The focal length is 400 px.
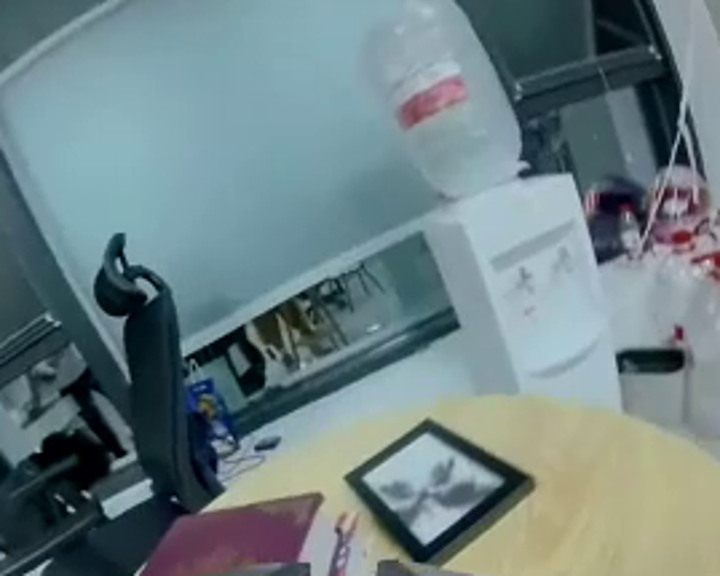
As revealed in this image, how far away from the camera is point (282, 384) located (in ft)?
5.21

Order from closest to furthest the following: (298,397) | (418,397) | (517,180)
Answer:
1. (517,180)
2. (418,397)
3. (298,397)

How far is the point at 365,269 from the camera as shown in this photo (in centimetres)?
160.1

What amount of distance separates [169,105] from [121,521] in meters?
1.34

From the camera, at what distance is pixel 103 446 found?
1.44m

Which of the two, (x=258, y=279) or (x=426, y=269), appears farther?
(x=426, y=269)

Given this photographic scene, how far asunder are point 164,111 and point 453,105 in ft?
3.19

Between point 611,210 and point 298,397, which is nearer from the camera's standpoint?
point 298,397

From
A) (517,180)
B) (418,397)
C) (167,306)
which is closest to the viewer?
(167,306)

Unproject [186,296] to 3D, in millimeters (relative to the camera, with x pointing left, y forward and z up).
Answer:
(614, 1377, -16)

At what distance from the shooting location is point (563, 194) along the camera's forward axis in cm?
88.1

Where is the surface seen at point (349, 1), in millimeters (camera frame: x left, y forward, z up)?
(33, 1331, 1015)

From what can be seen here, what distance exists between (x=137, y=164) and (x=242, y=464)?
1.07 metres

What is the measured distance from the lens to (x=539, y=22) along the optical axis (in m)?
1.58

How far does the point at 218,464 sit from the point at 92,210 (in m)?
0.98

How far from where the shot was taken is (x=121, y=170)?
4.185 ft

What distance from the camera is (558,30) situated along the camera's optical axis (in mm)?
1616

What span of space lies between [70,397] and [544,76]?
2.20 m

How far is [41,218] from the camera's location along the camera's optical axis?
47.66 inches

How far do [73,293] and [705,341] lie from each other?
76.12 inches

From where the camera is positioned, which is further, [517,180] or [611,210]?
[611,210]

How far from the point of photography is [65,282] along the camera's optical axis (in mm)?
1210

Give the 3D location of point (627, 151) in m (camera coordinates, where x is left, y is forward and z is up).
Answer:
(-1.312, 1.819, 0.717)
